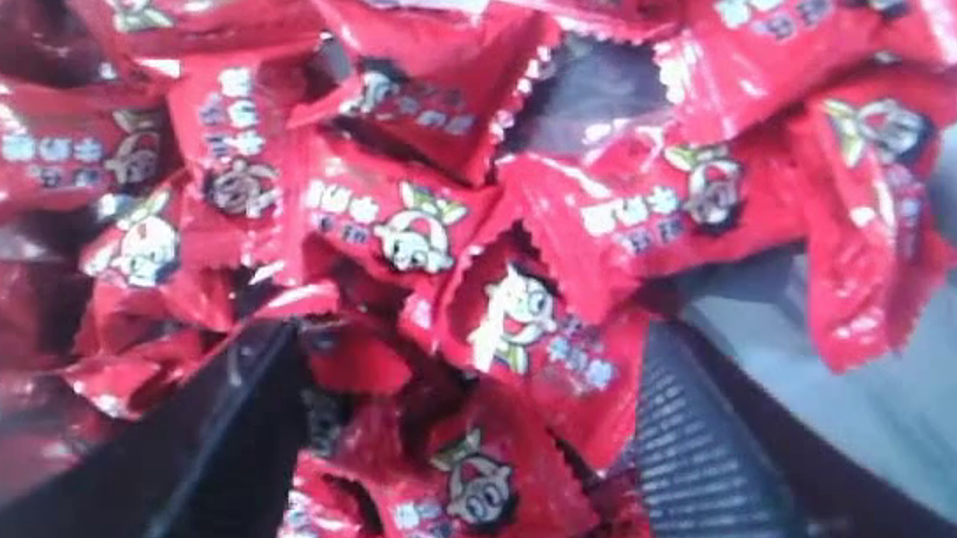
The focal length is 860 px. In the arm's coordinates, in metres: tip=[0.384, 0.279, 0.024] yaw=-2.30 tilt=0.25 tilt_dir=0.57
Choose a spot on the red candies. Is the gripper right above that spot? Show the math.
Red candies: pixel (426, 231)
Where the gripper would land: (496, 332)
Error right in the picture ≈ -0.010 m
Error up in the picture ≈ 0.016 m
Picture right, in the arm's axes = (cos(yaw), sin(yaw)) = (cos(-2.30), sin(-2.30)) = (-0.666, -0.746)
Picture up, in the arm's axes = (-sin(yaw), cos(yaw)) = (0.746, -0.666)
Move = error right × picture right + error up × picture up = -0.010 × (-0.666, -0.746) + 0.016 × (0.746, -0.666) = (0.019, -0.003) m
Target = tip + move = (0.384, 0.279) + (0.019, -0.003) = (0.403, 0.276) m
Length of the move = √(0.019² + (-0.003)²) = 0.019 m
Lined up (within 0.02 m)? 0.019 < 0.02, so yes
